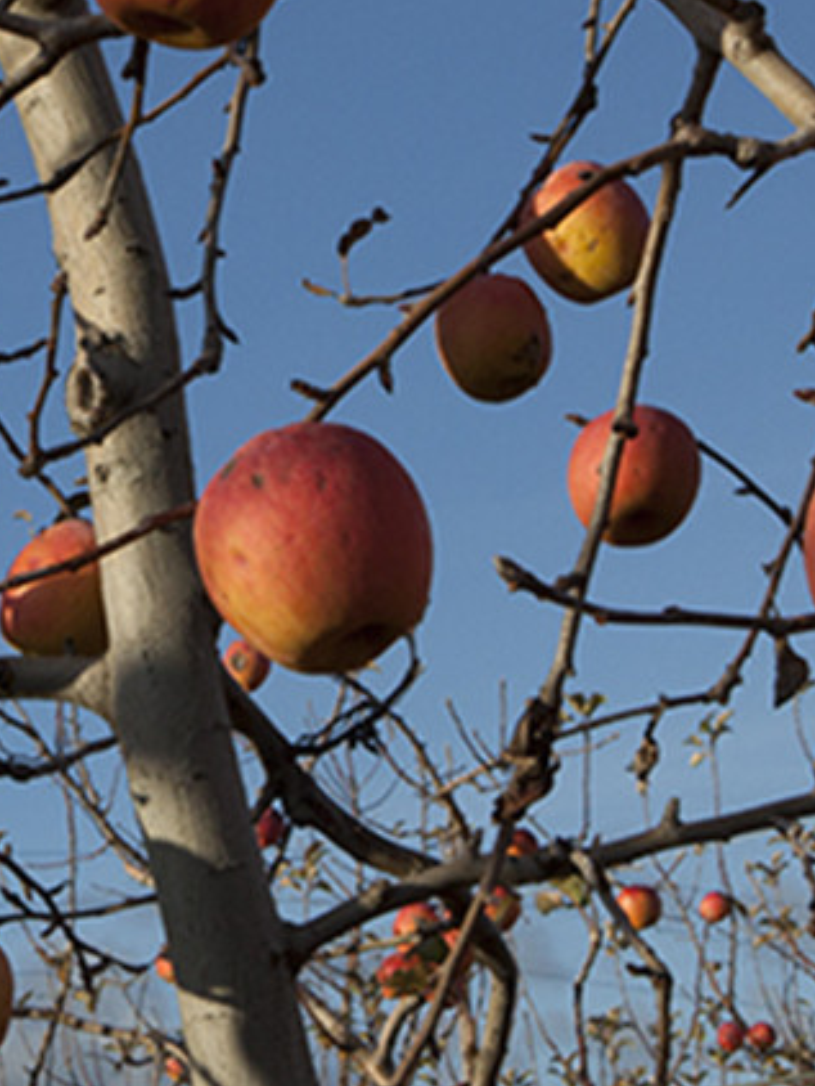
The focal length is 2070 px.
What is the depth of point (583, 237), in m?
2.434
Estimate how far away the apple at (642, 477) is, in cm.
214.6
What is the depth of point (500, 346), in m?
2.484
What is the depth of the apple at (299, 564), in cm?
168.3
